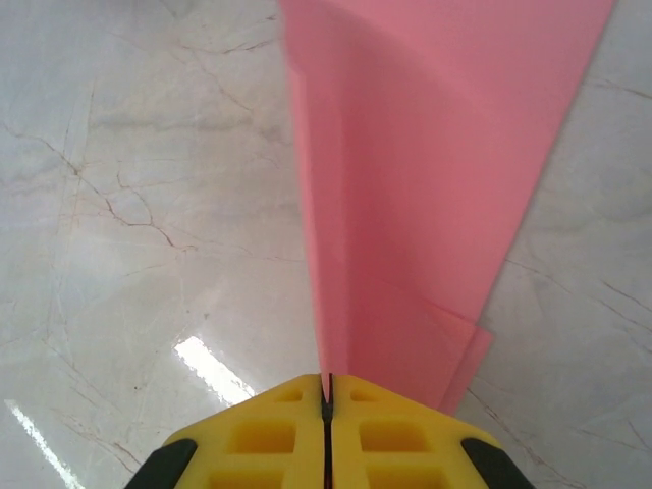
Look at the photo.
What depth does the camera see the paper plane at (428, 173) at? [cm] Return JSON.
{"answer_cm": 11.1}

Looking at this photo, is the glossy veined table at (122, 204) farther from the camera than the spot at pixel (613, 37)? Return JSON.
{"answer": true}

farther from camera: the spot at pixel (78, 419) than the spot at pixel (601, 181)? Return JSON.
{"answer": true}

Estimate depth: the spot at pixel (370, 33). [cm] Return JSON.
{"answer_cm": 12.2}

